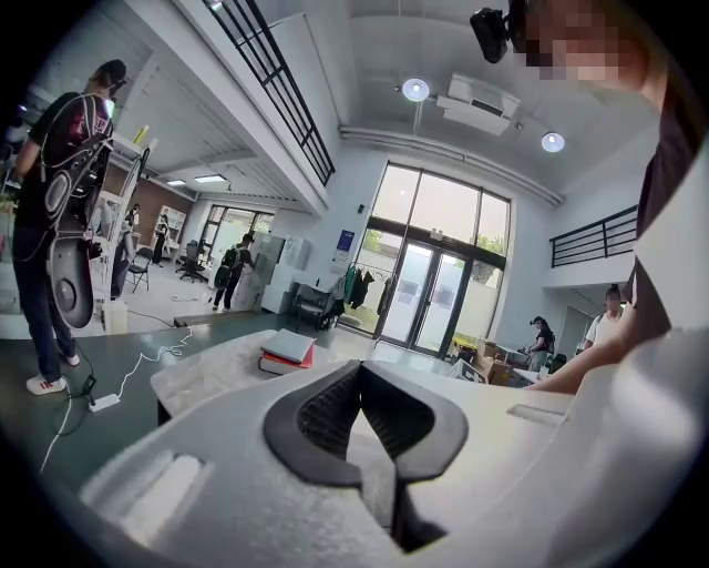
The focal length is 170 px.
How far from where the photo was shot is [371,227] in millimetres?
3786

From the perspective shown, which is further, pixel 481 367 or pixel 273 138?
pixel 481 367

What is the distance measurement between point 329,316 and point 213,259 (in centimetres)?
459.3

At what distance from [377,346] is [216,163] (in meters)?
4.627

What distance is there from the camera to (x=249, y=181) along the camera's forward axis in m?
3.131

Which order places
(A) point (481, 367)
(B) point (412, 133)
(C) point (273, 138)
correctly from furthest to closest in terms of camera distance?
(B) point (412, 133) → (A) point (481, 367) → (C) point (273, 138)

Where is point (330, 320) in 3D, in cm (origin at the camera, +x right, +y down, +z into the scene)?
(-52.0, 81.5, 331.1)

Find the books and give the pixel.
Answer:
(286,351)

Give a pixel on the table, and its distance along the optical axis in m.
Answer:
(212, 371), 0.348 m

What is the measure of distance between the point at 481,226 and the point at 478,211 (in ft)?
1.362

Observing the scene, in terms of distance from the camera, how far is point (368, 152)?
3.736 metres

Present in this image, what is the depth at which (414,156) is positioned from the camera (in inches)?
138.73

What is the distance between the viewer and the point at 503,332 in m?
2.876

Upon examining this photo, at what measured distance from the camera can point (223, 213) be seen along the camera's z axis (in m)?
4.603

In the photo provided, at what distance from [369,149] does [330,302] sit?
13.164 ft

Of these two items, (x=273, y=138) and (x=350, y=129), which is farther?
(x=350, y=129)

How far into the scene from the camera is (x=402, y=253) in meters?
3.676

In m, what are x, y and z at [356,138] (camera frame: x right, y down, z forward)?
(-0.005, -3.638, 3.539)

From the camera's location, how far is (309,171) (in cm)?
259.7
